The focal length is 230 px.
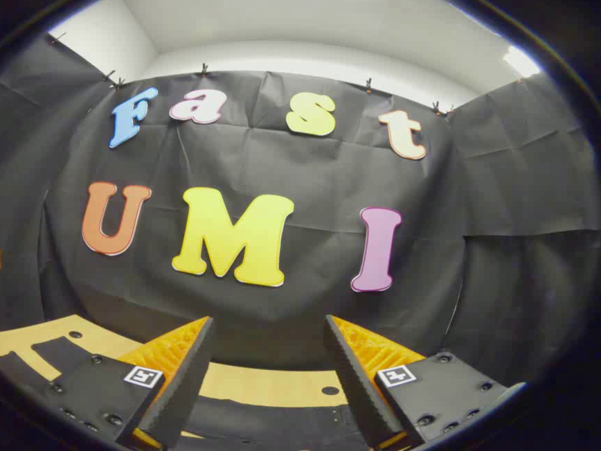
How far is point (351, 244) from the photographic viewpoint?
0.535 metres

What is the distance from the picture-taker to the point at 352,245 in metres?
0.535

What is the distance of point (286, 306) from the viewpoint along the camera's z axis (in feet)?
1.642

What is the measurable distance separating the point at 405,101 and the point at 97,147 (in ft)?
3.524

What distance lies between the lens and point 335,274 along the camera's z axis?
52.2 cm

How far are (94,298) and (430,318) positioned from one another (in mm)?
988

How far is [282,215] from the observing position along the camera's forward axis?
51.0 centimetres

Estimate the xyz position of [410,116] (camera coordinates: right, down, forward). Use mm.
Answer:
(392, -415, 609)

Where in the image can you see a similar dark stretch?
(268, 418)

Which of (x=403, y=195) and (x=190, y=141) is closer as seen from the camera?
(x=190, y=141)

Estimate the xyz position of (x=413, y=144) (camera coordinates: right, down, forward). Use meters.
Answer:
(0.363, -0.283, 0.591)

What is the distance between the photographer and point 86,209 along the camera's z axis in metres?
0.431

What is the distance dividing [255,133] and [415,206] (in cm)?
48.2

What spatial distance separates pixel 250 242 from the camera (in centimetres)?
49.4

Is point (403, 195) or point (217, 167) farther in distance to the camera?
point (403, 195)

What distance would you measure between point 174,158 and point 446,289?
0.858 metres

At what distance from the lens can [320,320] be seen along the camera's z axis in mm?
511

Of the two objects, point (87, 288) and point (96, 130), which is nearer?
point (87, 288)
